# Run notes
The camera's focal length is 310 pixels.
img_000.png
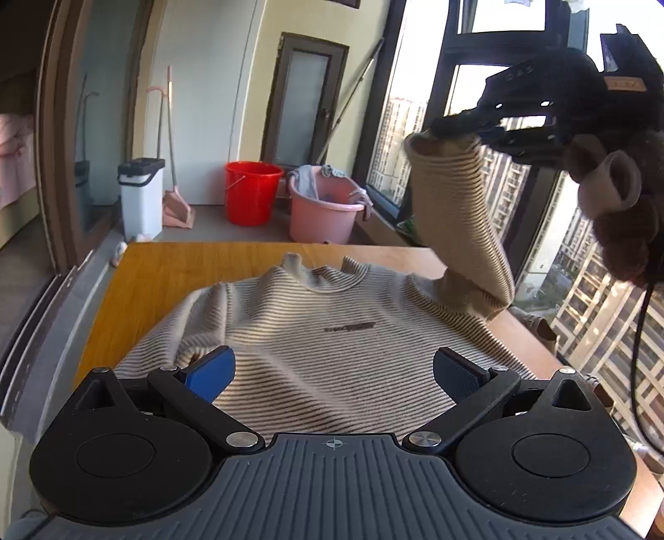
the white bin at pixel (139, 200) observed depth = 46.9 in.
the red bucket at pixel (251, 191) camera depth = 62.9 in.
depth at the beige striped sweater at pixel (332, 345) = 10.8 in.
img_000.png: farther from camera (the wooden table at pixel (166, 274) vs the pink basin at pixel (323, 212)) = The pink basin.
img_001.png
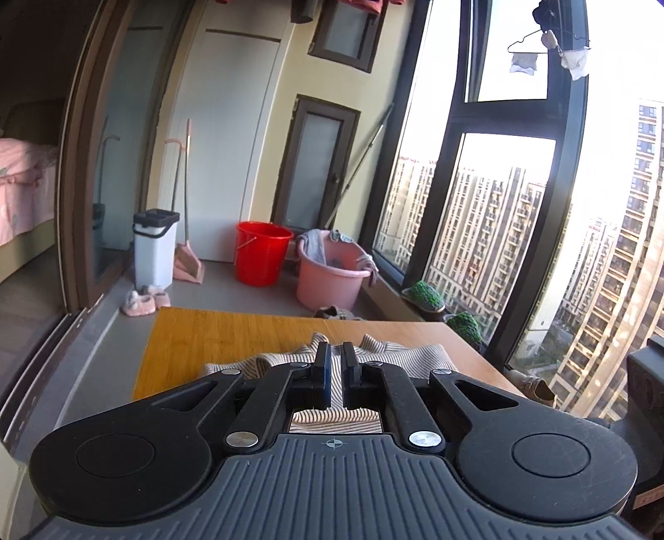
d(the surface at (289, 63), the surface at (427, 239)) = 54.4 in.
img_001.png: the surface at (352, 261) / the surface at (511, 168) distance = 41.7 in.
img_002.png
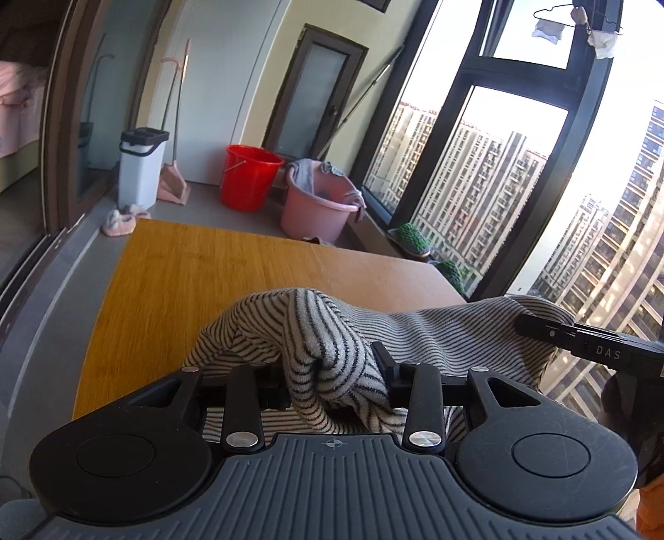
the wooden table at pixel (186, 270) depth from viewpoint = 12.7 in.
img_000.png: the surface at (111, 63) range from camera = 41.9 in.
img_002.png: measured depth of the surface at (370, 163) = 76.9 in.
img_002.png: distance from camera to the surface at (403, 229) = 55.0 in.
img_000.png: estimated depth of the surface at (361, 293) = 13.5 in.
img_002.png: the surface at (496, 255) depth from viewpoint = 38.1 in.
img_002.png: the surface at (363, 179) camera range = 79.1 in.
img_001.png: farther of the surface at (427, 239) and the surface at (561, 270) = The surface at (427, 239).
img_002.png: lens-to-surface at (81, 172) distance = 43.3 in.
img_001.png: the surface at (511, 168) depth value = 41.9 in.
